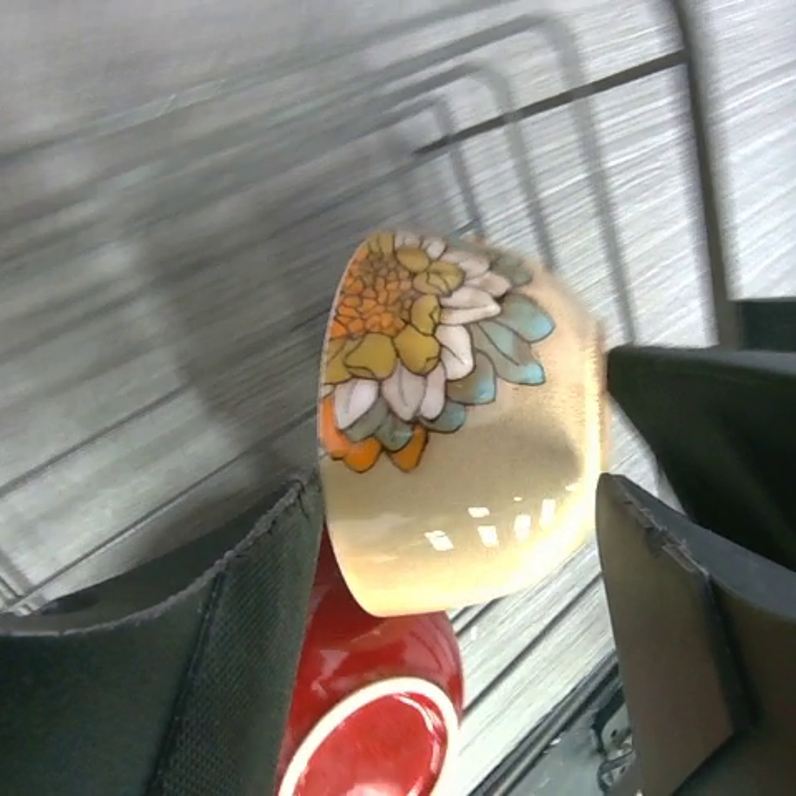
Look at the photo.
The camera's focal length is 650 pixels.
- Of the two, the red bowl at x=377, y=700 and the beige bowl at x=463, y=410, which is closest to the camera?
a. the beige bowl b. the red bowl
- a.
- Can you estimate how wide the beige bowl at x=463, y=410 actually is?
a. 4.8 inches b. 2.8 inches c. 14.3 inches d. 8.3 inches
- b.
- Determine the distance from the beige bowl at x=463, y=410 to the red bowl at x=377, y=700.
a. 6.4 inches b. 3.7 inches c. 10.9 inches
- b.
